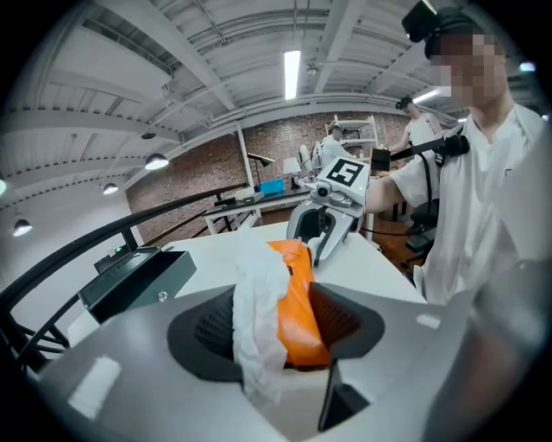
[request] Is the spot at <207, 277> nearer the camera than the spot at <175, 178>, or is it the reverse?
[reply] Of the spot at <207, 277> and the spot at <175, 178>, the one in front from the camera's view is the spot at <207, 277>.
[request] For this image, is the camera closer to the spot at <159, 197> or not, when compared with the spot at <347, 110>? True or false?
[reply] false
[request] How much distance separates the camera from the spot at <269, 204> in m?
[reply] In camera coordinates, the spot at <269, 204> has a depth of 1.07 m.
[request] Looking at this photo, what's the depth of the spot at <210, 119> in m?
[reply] The camera is separated from the spot at <210, 119> by 2.20 m.
